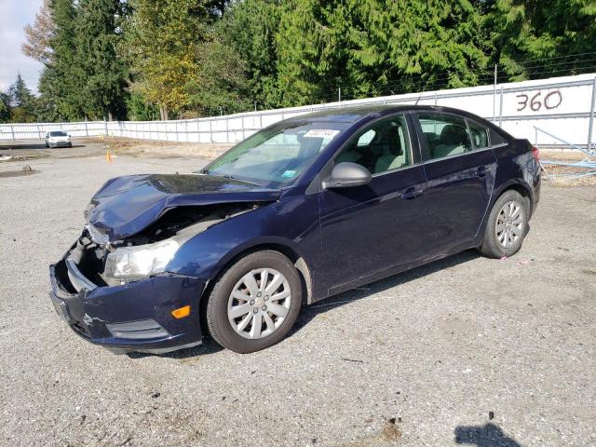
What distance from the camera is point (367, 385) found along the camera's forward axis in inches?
113

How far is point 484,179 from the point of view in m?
4.59

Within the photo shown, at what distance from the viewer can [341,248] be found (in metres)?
3.63

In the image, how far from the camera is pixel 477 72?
912 inches

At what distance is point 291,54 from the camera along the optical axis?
29.2 metres

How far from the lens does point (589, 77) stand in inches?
529

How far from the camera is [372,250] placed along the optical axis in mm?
3795

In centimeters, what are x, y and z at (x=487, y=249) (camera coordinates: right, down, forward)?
(194, 26, 486)

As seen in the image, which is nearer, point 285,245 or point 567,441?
point 567,441

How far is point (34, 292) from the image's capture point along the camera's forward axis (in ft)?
15.3

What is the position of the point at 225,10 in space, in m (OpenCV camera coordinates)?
(-6.36, -18.76, 41.91)

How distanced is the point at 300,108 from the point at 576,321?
23557 millimetres

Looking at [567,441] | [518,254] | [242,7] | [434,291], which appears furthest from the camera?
[242,7]

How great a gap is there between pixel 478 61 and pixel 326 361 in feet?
74.8

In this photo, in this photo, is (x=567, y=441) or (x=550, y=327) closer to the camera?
(x=567, y=441)

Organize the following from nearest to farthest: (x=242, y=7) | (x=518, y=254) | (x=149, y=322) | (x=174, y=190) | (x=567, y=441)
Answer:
1. (x=567, y=441)
2. (x=149, y=322)
3. (x=174, y=190)
4. (x=518, y=254)
5. (x=242, y=7)

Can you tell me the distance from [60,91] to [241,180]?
251ft

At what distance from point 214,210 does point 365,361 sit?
1453mm

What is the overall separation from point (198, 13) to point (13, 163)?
27820 mm

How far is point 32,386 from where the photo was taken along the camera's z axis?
3010 mm

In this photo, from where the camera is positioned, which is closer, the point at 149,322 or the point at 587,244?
the point at 149,322

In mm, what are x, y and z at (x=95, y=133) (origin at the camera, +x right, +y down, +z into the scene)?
(-26244, -11644, 61594)

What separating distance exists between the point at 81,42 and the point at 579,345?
65.1m
